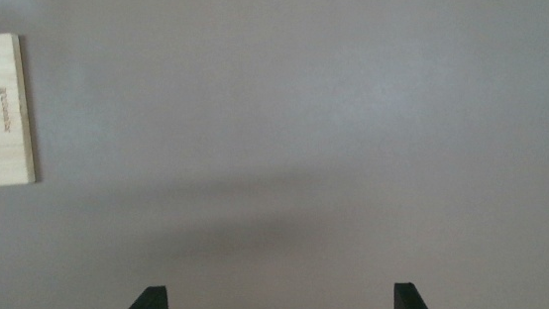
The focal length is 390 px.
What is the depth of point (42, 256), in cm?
63.2
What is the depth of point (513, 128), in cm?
60.1
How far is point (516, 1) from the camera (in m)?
0.593
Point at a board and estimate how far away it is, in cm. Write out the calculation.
Position in the image: (10, 134)
Edges: (11, 35), (11, 184)
Apparent size = 184 - 35 = 149 px
Actual size: about 23.9 cm
Depth = focal length * actual size / apparent size = 390 * 23.9 / 149 = 62.6 cm
